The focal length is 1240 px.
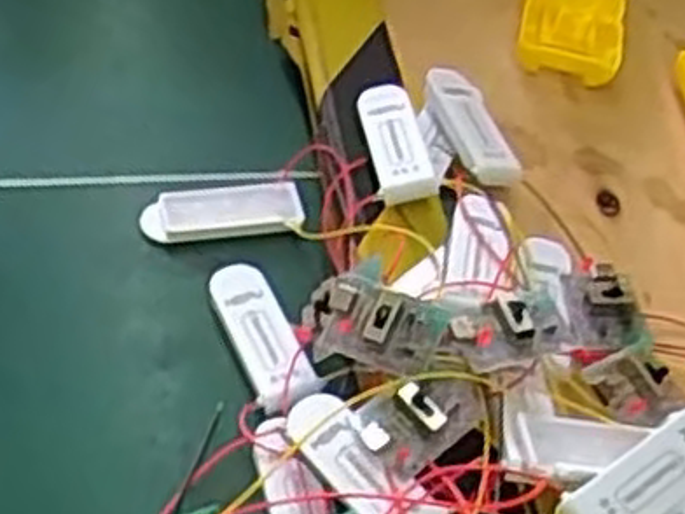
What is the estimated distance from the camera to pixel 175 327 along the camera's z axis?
0.429m

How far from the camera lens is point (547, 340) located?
1.258 ft

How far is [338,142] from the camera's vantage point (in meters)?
0.470

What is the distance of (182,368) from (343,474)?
7.8 cm

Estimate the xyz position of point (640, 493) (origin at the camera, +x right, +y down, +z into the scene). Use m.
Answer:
(0.084, 0.067, 0.352)

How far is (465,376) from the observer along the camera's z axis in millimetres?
378

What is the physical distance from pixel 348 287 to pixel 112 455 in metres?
0.092

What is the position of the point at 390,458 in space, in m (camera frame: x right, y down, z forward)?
(0.014, 0.059, 0.365)

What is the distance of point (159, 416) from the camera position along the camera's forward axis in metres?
0.403

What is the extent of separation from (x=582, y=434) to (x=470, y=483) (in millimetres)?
39

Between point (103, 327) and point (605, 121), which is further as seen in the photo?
point (605, 121)

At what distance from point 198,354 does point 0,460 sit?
7.4cm

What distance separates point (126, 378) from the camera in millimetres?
413

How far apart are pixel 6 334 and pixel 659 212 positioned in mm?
243

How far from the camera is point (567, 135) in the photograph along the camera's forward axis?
1.591ft

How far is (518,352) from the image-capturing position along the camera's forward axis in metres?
0.378

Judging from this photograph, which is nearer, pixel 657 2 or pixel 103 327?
pixel 103 327

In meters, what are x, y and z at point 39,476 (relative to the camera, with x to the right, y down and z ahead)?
(-0.095, 0.069, 0.386)

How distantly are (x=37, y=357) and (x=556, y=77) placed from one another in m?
0.235

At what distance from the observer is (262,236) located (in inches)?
17.75
